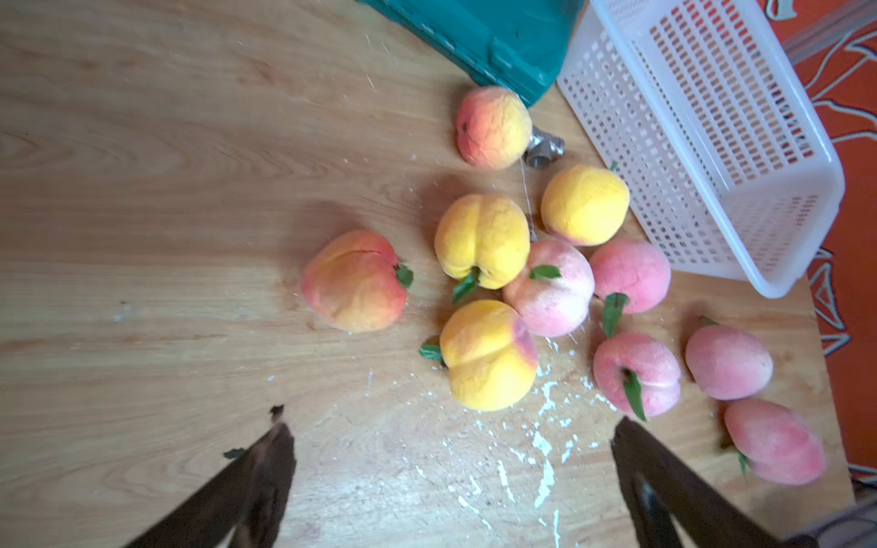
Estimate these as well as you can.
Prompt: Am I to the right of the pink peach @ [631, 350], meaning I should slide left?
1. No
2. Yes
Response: 1.

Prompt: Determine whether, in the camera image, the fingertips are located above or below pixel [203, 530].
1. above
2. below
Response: 1.

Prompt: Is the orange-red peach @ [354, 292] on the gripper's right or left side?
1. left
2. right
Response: 1.

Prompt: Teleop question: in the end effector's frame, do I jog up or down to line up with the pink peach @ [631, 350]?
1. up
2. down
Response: 2.

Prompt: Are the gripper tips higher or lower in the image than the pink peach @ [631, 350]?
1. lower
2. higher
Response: 1.

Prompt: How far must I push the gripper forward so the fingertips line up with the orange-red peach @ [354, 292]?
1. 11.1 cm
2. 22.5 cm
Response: 1.

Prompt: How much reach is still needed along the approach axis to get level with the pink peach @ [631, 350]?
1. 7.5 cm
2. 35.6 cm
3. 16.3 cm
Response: 3.

